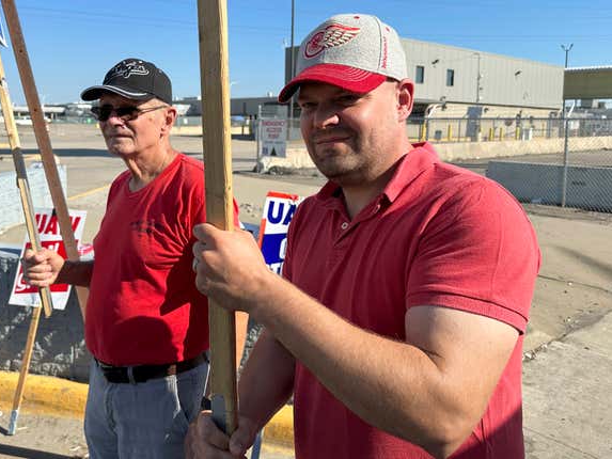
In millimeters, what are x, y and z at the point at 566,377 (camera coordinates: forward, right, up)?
(4541, 1983, -1126)

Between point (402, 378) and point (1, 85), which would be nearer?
point (402, 378)

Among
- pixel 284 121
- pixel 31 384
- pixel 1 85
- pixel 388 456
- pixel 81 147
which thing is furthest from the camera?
pixel 81 147

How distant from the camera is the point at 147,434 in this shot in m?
2.46

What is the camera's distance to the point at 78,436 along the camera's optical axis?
12.8 ft

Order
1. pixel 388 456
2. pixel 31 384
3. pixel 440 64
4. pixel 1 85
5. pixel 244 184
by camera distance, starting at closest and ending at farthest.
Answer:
pixel 388 456
pixel 1 85
pixel 31 384
pixel 244 184
pixel 440 64

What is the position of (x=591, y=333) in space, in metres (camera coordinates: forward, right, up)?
(5.48, 2.62, -0.96)

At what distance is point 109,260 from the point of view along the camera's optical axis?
8.36 ft

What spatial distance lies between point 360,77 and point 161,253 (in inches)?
53.4

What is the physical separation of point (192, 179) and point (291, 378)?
1.04m

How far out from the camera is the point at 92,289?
2.65 metres

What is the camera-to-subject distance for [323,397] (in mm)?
1566

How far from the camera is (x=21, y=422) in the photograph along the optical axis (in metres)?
4.09

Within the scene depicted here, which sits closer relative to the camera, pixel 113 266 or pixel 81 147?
pixel 113 266

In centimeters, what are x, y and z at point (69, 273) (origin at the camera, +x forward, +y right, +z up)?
(287, -116, -22)

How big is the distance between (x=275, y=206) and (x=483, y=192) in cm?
265

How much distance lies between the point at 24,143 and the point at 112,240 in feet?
119

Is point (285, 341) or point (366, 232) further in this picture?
point (366, 232)

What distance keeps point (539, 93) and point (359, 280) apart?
191 ft

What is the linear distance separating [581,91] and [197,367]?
2380 inches

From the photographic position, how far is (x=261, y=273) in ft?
3.92

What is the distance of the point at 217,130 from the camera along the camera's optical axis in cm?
128

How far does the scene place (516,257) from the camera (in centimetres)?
121
